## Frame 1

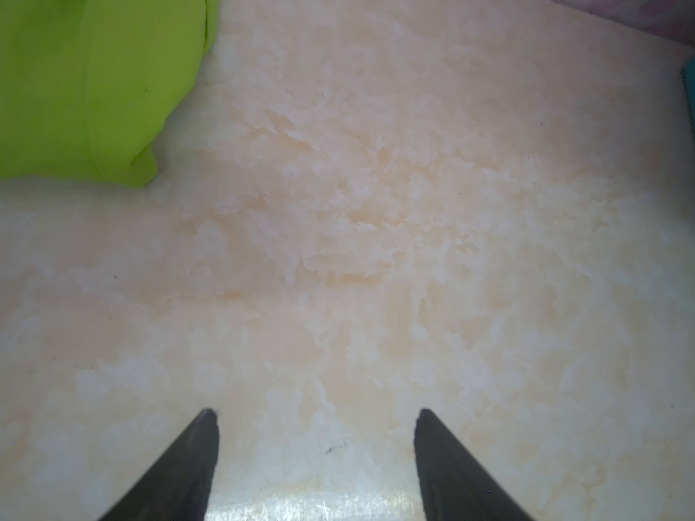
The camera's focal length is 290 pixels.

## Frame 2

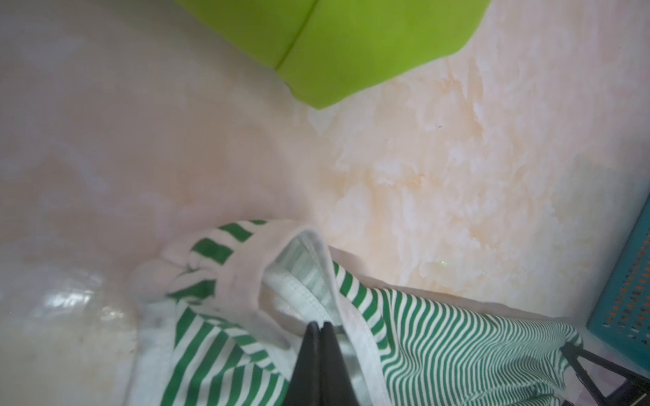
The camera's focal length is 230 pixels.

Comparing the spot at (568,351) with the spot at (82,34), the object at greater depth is the spot at (568,351).
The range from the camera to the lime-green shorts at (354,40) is 6.4 centimetres.
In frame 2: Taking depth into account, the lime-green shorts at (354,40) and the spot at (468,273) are 20.1 centimetres apart.
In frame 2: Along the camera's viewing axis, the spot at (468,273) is 20.0 centimetres out.
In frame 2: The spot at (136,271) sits 8.5 centimetres from the camera.
